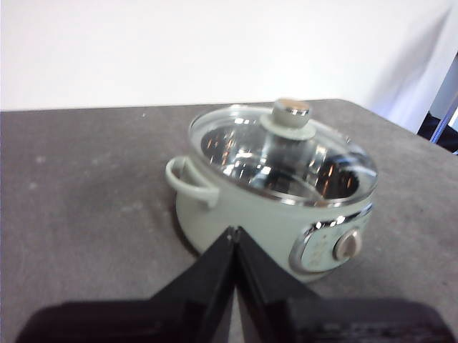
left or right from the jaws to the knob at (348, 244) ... right
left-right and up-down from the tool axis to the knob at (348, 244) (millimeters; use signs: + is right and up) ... (123, -126)
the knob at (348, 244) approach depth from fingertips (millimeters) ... 198
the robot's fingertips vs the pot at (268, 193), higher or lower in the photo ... lower
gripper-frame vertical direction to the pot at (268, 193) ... down
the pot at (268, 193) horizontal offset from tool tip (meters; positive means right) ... 0.032
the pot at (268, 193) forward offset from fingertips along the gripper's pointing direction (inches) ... 7.2
